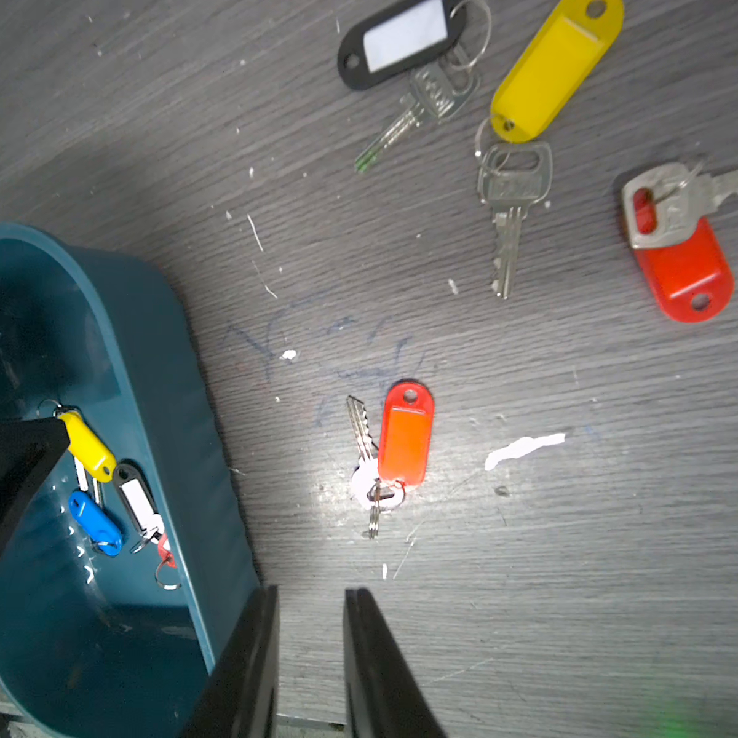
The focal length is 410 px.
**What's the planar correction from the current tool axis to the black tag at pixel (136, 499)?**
Left 4.6 inches; down 3.5 inches

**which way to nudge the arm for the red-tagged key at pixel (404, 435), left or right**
Right

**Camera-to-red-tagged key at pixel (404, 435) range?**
7.5 inches

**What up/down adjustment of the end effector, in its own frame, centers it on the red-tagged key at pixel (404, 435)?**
Down 0.9 inches

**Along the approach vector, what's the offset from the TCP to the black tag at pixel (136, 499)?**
5.1 inches

